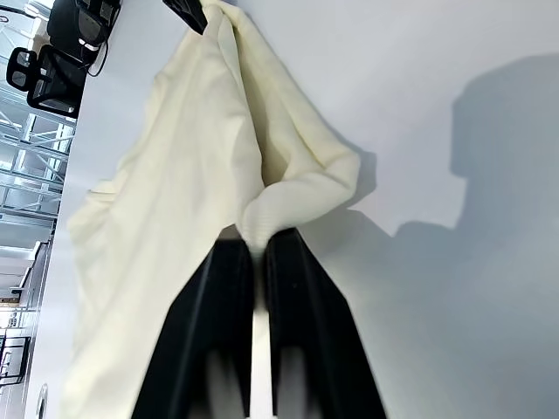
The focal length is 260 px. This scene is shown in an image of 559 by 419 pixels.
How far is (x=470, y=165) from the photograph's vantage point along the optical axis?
0.267 ft

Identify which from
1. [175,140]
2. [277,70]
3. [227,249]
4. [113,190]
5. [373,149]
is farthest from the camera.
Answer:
[113,190]

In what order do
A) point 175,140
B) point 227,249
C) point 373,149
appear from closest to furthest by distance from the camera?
point 227,249
point 373,149
point 175,140

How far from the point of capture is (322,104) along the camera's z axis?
0.120 m

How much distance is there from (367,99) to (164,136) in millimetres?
204

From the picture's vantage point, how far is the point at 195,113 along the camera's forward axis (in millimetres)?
201

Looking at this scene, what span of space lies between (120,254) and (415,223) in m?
0.259

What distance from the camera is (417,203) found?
0.089 m

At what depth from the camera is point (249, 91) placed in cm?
15.8

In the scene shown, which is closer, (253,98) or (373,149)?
(373,149)

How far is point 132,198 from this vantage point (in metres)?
0.270

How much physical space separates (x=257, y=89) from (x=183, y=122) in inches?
3.65

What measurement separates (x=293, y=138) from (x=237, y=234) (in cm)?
6.8

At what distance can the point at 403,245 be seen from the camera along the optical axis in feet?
0.294

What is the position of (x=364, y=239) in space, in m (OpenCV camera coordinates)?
(0.031, 0.007, 0.095)

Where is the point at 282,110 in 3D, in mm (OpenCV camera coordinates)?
(3, -56, 136)

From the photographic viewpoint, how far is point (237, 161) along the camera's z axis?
0.134 metres

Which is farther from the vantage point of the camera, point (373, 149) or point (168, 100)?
point (168, 100)

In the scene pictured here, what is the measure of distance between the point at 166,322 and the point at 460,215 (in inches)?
3.49

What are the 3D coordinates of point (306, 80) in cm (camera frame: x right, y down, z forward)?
(1.4, -7.0, 13.3)

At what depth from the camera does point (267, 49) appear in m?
0.161

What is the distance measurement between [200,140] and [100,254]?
0.661ft

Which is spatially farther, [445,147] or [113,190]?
[113,190]
